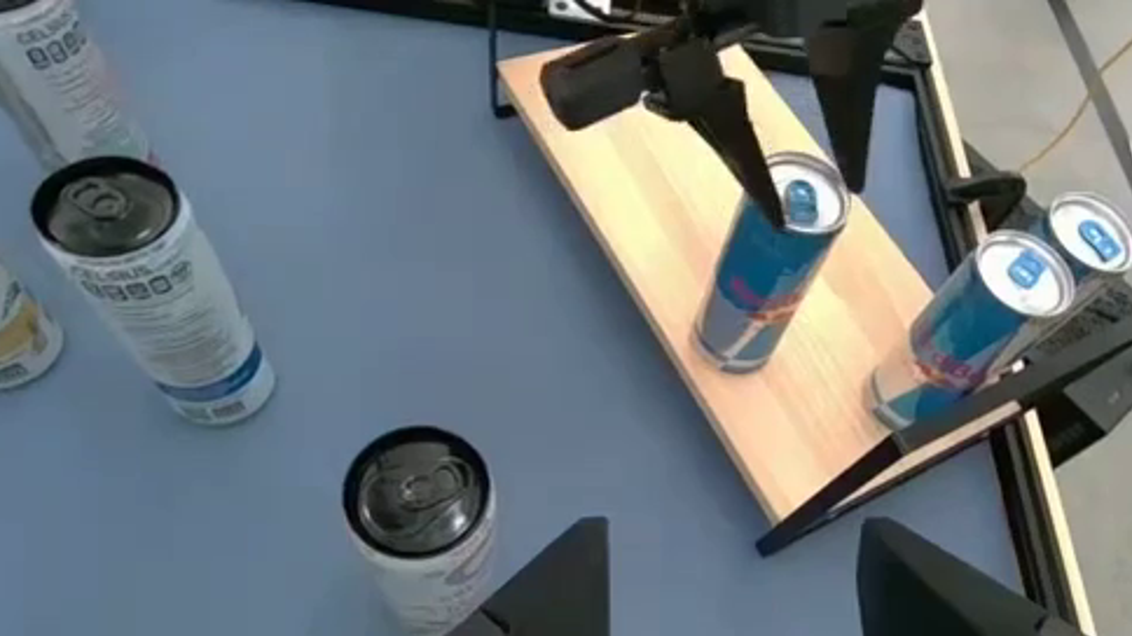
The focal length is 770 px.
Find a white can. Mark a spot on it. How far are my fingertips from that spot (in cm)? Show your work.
Where the fingertips would meet: pixel (741, 550), depth ≈ 10.9 cm
White can: pixel (22, 43), depth ≈ 36.4 cm
Forward = object depth - fingertip depth = 36.4 - 10.9 = 25.5 cm
Right of the fingertips ≈ -32.1 cm
Down from the fingertips ≈ -20.0 cm
Distance = √(forward² + right² + down²) = √(25.5² + (-32.1)² + (-20.0)²) = 45.6 cm
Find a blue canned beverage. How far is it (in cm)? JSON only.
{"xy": [1011, 288], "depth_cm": 37.4}
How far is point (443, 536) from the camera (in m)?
0.281
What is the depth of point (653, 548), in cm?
45.6
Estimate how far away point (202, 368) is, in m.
0.386
